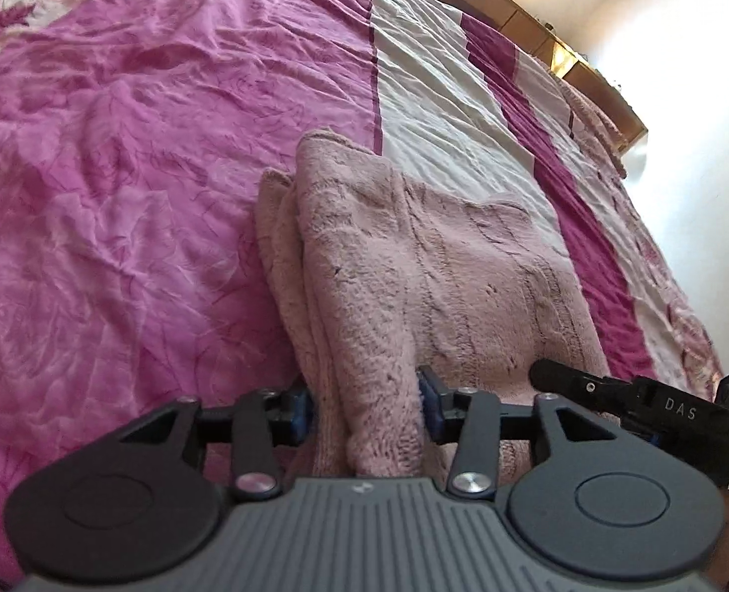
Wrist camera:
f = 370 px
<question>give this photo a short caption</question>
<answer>a gripper reaches toward a folded fuzzy pink garment on a magenta and cream bedspread.</answer>
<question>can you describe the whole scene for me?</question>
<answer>a fuzzy, dusty pink piece of clothing or cloth lies folded on a bed-like surface covered in magenta and cream striped fabric. a black and grey gripper comes in from the bottom, with its jaws around part of the pink fabric. there's a pale wall and some wooden furniture in the upper right.</answer>
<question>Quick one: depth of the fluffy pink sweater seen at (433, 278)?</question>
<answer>Roughly 19.8 cm from the viewpoint.</answer>
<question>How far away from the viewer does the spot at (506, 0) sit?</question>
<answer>That's 170.6 cm.</answer>
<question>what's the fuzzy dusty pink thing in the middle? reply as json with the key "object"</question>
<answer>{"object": "folded fuzzy pink garment or cloth"}</answer>
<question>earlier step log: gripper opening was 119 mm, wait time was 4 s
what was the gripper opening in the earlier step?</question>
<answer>the gripper opening was 119 mm.</answer>
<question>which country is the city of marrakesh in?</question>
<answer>marrakesh is in morocco.</answer>
